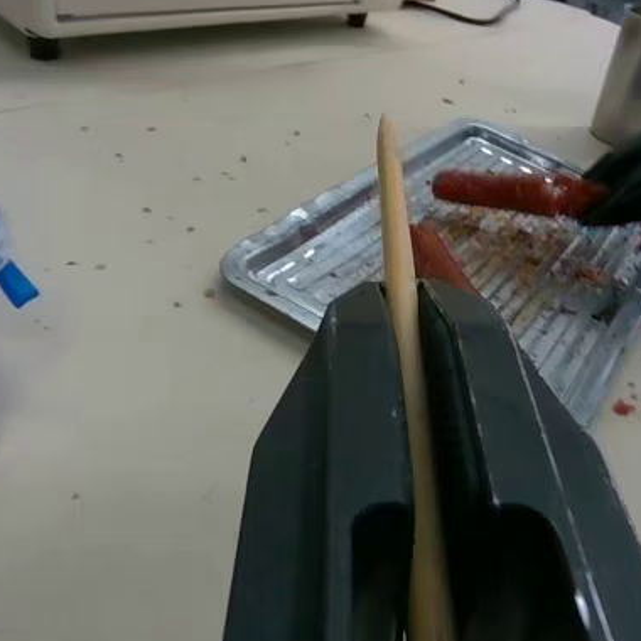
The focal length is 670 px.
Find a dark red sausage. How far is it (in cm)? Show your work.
Pixel: (547, 194)
Endpoints: (432, 188), (604, 197)
Span in pixels = √((604 - 432)² + (197 - 188)²) = 172 px
Actual span ≈ 7.8 cm
Distance from the camera = focal length · actual span / span in pixels = 670 · 7.8 / 172 = 30.4 cm
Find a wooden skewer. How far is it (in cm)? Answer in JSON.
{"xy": [430, 624], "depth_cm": 6.4}
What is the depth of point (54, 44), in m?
0.39
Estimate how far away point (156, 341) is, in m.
0.21
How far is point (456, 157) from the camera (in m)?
0.38
